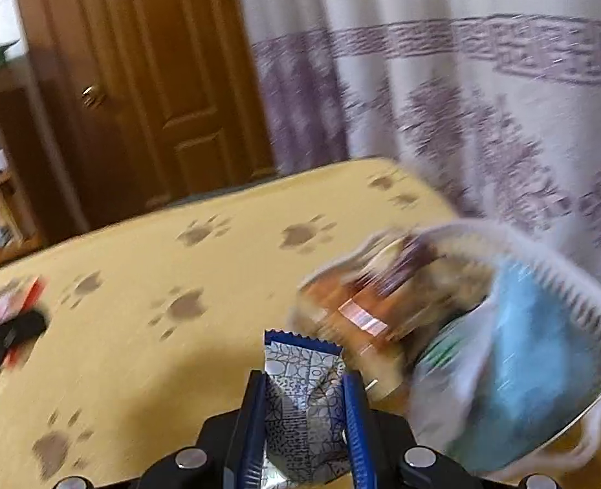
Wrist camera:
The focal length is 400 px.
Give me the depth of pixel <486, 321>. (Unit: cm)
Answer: 14.9 cm
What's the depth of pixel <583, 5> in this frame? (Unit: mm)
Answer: 183 mm
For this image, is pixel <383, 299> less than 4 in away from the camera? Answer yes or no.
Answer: No
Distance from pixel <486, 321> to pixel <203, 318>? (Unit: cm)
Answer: 25.4 cm
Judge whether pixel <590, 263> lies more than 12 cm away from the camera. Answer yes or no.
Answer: Yes
